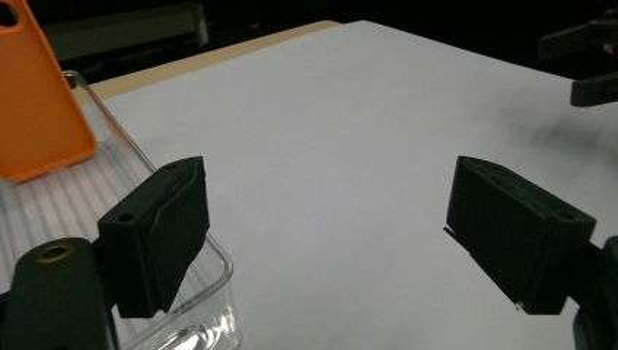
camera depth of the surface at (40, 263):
6.1 centimetres
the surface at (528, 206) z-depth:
7.1 centimetres
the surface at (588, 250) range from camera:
6.6 centimetres
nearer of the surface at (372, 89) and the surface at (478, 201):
The surface at (478, 201)
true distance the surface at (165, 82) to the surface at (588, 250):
44.4 centimetres
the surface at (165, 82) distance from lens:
41.0 centimetres
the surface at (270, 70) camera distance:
45.2 centimetres
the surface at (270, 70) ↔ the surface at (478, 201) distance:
41.0 centimetres
